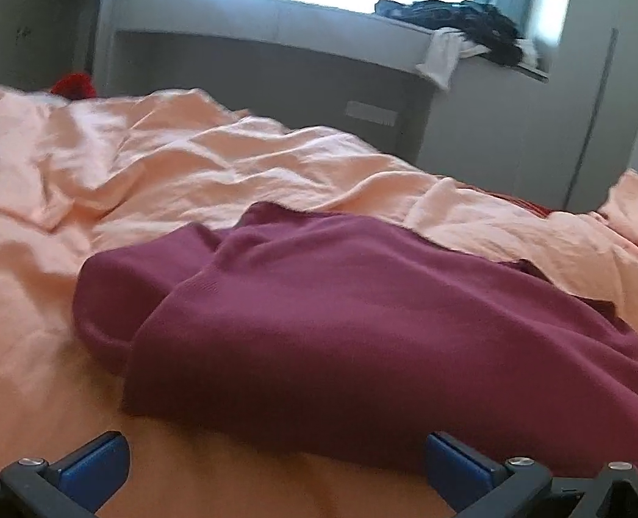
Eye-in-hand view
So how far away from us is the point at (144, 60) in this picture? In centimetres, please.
197.4 cm

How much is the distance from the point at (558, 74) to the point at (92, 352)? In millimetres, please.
2082 mm

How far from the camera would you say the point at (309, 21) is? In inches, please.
65.6 in

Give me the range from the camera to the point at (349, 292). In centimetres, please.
22.2 cm

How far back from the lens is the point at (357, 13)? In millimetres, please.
1649 mm

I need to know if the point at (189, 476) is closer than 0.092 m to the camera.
no

